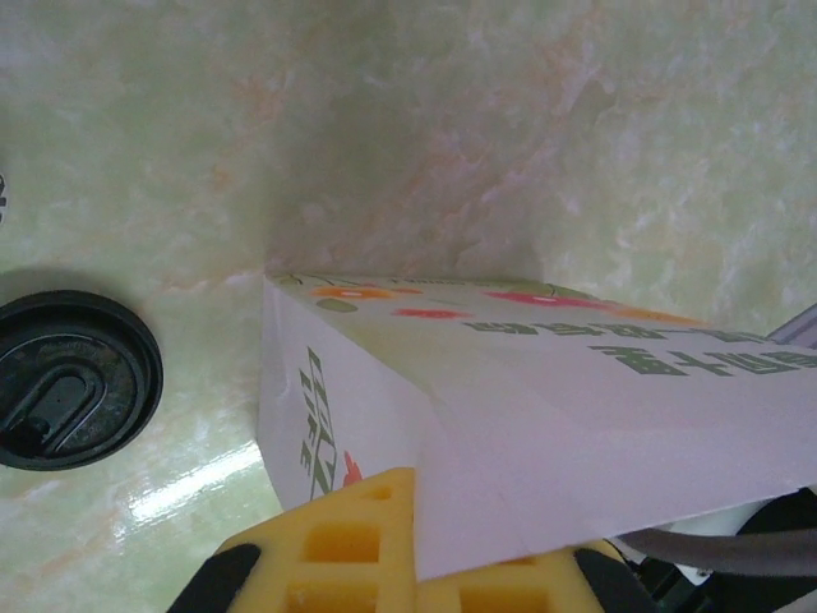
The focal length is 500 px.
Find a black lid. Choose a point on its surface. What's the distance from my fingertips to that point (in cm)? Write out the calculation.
Where the fingertips would meet: at (414, 463), depth: about 9.5 cm
Black lid: at (81, 360), depth: about 23.8 cm
Ahead = object depth - fingertip depth = 23.8 - 9.5 = 14.3 cm
Right of the fingertips: about -15.8 cm
Down from the fingertips: about -0.4 cm
Straight-line distance = sqrt(ahead^2 + right^2 + down^2) = sqrt(14.3^2 + (-15.8)^2 + (-0.4)^2) = 21.3 cm
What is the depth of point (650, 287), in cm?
43.2
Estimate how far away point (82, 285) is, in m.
0.260
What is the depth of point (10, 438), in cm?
22.9
